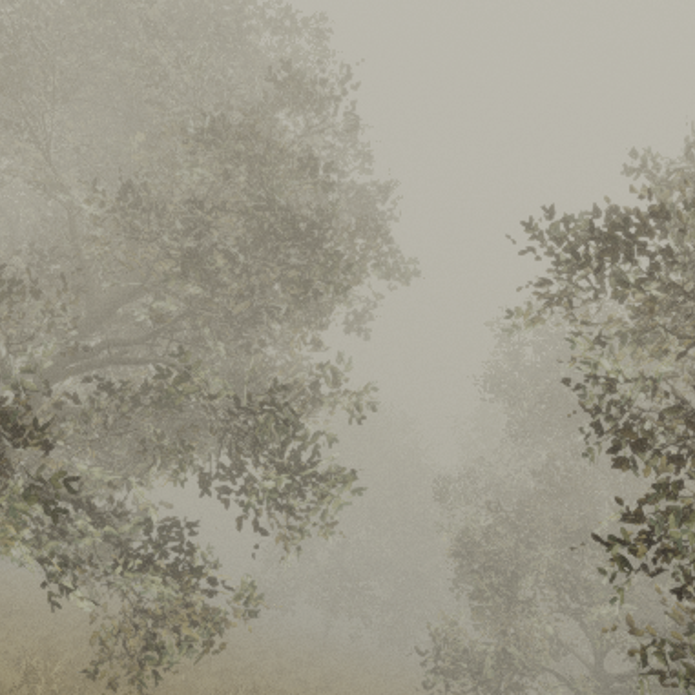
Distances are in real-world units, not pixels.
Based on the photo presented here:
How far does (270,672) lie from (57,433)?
50.8ft

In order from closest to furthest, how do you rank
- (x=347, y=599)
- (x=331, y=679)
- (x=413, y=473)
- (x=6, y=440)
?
(x=6, y=440) < (x=331, y=679) < (x=347, y=599) < (x=413, y=473)

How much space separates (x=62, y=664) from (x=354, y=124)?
12.2m

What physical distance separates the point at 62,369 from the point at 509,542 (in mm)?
12627

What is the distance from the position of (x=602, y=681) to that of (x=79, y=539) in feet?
51.0

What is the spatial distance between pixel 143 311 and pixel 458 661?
13768mm

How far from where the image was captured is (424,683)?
56.2 feet

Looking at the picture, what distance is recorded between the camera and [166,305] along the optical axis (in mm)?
10268

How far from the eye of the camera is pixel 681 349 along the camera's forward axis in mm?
6059

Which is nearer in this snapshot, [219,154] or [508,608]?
[219,154]

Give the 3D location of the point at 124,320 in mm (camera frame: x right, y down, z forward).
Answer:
(-5149, -689, 13566)

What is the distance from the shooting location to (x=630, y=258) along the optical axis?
4.96 meters

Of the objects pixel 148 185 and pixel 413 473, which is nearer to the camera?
pixel 148 185

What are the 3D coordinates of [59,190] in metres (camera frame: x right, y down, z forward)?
(-6.62, -3.66, 13.33)

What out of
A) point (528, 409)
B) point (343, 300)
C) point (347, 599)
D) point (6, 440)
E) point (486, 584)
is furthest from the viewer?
point (347, 599)

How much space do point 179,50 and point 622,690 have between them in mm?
20119

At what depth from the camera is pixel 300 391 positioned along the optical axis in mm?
10815

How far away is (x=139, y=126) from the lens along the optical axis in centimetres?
1364

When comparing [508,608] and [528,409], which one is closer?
[508,608]

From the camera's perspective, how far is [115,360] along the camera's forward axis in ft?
39.6

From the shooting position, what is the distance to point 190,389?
870 centimetres

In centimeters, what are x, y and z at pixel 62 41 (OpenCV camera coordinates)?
(-519, -564, 1044)

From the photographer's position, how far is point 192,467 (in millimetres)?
9286
